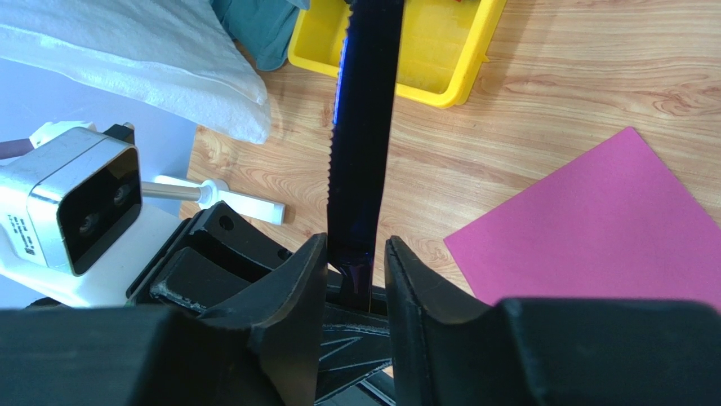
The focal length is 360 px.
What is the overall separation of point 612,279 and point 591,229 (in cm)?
4.6

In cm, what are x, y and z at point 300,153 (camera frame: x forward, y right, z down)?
(54.2, -8.2, -7.1)

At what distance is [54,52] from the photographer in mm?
325

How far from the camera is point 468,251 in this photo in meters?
0.390

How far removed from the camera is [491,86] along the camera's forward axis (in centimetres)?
38.1

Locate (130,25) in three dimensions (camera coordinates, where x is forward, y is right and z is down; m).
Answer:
(0.406, -0.255, -0.199)

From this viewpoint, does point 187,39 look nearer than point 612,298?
No

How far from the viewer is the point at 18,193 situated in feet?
0.373

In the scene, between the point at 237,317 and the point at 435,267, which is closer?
the point at 237,317

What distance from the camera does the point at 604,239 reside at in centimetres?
31.9

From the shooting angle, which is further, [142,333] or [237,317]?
[237,317]

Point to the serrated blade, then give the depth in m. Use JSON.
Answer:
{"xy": [364, 152], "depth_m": 0.119}

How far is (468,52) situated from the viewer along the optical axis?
0.333 m

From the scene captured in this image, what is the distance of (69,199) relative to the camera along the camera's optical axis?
0.117 m

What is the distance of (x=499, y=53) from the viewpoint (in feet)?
1.236

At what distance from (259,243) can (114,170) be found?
6.7 cm

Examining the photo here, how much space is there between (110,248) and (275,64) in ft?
1.565

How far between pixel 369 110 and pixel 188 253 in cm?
9.6
